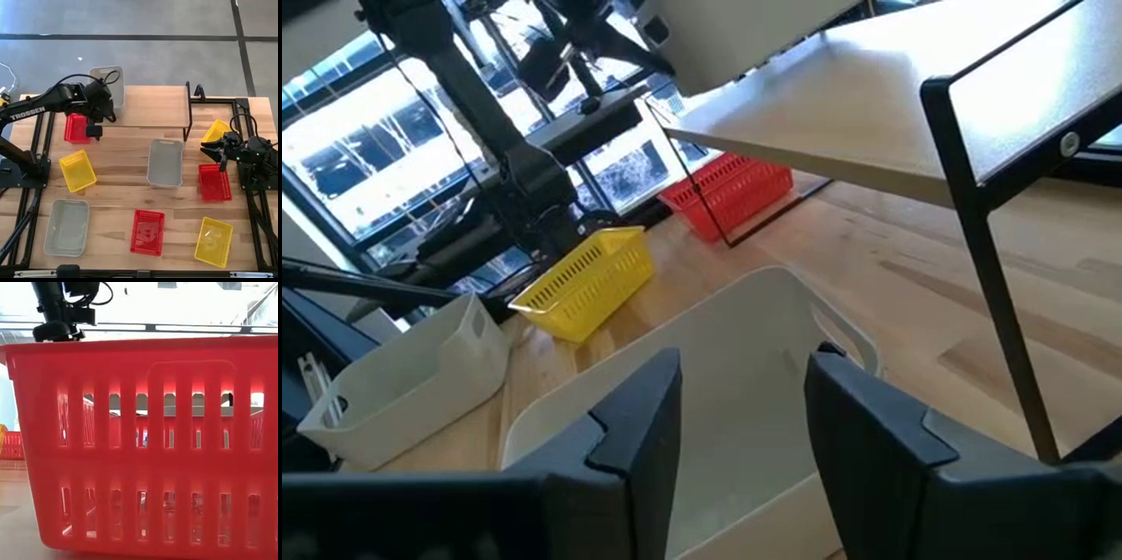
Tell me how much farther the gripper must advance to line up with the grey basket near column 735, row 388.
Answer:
7.9 in
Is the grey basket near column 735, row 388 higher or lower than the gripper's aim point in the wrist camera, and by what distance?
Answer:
down 5.2 in
